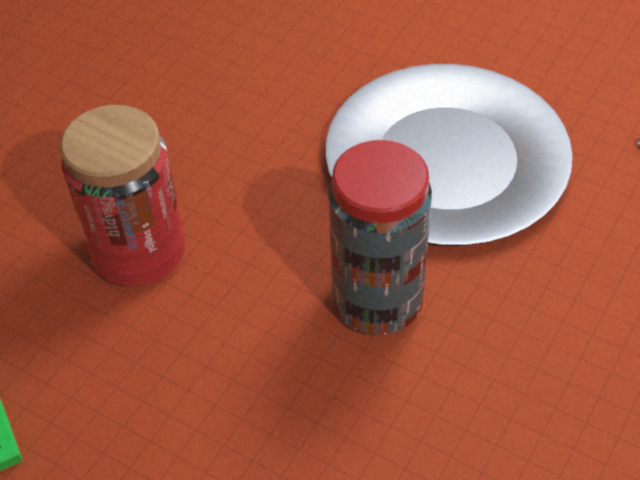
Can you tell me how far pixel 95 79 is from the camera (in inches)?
38.58

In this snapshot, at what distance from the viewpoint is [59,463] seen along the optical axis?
29.19 inches

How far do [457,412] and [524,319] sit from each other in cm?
9.7

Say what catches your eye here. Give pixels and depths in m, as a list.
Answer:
- plate (465, 145): 0.910 m

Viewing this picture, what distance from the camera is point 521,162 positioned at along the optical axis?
895 millimetres

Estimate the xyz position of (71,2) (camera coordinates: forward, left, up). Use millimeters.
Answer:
(1049, 245, 234)

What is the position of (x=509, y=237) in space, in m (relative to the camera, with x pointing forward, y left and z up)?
(0.853, -0.152, 0.002)

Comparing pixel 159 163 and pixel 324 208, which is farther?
pixel 324 208

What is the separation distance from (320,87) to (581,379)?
36.2 cm

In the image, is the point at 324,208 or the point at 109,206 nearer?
the point at 109,206

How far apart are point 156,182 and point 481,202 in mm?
274

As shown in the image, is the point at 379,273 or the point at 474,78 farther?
the point at 474,78

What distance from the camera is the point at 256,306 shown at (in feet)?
2.685

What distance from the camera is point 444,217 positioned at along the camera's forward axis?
0.856 metres

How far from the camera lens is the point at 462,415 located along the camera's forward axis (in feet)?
2.479

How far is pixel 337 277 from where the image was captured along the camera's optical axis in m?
0.765

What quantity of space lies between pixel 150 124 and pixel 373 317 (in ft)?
0.696

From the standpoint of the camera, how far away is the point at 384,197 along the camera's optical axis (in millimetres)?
689
